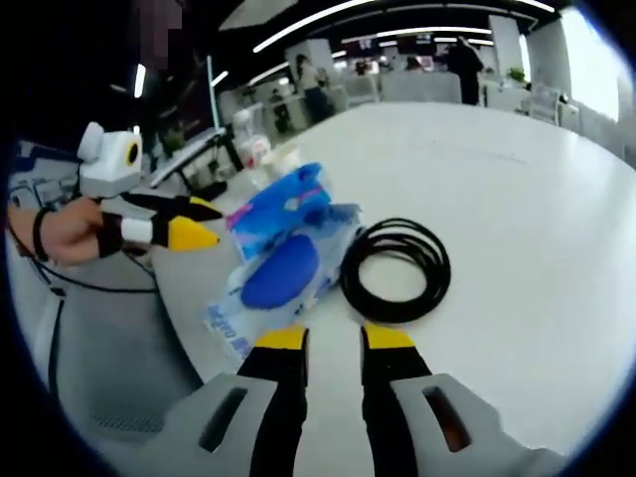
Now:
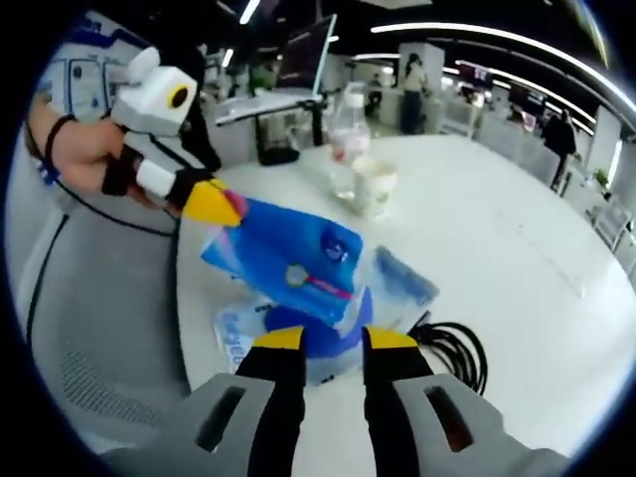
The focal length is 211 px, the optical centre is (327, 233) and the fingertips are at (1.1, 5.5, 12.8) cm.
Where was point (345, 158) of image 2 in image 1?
[255, 162]
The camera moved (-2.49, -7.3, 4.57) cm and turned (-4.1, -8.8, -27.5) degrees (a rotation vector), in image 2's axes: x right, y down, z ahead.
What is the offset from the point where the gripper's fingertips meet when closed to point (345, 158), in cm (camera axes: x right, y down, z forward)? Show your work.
In image 1: (255, 162)
Lens distortion: too large to triangulate
Estimated depth ≈ 30.5 cm
Right of the camera ≈ 2.6 cm
Down from the camera ≈ -11.3 cm
From the fingertips = (right, down, depth) − fingertips = (2.6, -11.3, 30.5) − (1.1, 5.5, 12.8) = (1.5, -16.8, 17.7) cm
If I closed now, would that point be between the fingertips? no
